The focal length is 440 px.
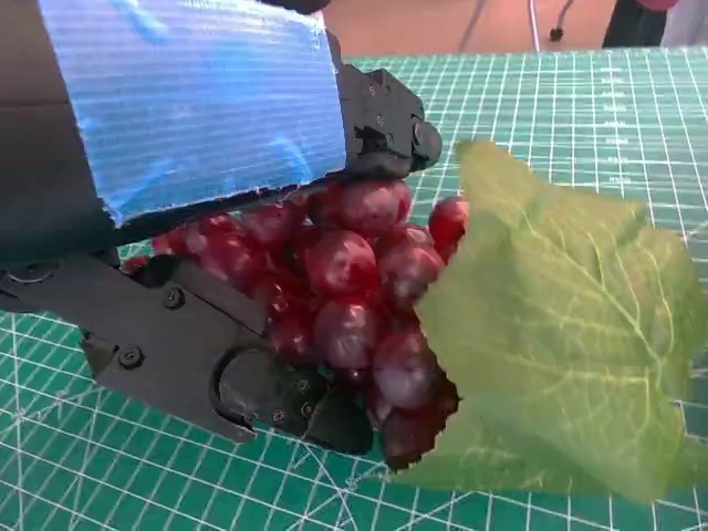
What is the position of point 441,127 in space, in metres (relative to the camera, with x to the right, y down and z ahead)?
(0.050, -0.078, 0.241)

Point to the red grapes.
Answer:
(349, 288)

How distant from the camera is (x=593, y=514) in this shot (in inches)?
4.32

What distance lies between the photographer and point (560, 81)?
261mm

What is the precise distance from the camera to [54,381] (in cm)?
16.7

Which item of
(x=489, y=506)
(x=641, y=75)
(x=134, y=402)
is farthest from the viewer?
(x=641, y=75)

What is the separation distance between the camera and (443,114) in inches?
9.90

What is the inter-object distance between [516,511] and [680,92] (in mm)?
243

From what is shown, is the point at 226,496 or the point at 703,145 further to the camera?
the point at 703,145

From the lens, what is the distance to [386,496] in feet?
0.395

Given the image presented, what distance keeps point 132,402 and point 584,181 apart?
207mm

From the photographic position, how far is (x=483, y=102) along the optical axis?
25.6 cm

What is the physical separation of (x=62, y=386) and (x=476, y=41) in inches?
86.91

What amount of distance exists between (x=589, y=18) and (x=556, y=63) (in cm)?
236.3

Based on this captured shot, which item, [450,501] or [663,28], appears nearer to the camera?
[450,501]

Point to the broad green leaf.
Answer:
(553, 342)

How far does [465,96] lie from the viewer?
0.263 meters

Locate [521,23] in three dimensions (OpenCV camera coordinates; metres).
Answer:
(0.807, -1.168, 2.052)

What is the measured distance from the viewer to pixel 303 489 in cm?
12.5
